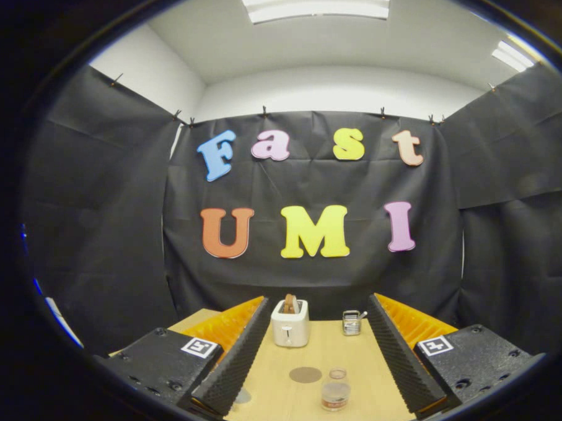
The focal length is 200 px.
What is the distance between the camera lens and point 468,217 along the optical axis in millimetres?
815

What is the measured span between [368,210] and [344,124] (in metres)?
0.686

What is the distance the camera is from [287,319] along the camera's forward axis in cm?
59.2

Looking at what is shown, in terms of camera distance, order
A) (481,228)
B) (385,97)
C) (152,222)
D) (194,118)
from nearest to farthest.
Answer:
(481,228)
(152,222)
(385,97)
(194,118)

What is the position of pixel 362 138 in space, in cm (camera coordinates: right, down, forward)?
(49.1, -52.8, 113.6)

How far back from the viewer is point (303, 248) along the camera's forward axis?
39.81 inches

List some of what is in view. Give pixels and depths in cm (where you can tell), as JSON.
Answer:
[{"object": "white toaster", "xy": [290, 323], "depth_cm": 58.5}, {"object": "small clear container", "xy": [336, 395]}, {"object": "small metal rack-like holder", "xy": [352, 323], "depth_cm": 64.0}, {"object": "table", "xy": [361, 367], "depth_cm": 40.4}, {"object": "coaster", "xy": [305, 374]}]

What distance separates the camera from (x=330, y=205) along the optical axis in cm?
105.1

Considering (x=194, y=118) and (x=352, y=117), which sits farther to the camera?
(x=194, y=118)

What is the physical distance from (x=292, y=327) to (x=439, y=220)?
1030 mm

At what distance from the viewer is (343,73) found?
1.415 metres

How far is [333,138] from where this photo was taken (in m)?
1.162

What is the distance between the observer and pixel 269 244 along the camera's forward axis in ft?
3.418

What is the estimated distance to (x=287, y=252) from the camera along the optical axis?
101.4cm

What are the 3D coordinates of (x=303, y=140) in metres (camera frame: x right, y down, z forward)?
(0.127, -0.502, 1.190)

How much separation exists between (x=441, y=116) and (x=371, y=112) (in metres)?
0.651

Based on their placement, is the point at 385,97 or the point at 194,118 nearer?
the point at 385,97

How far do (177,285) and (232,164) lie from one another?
0.922 m
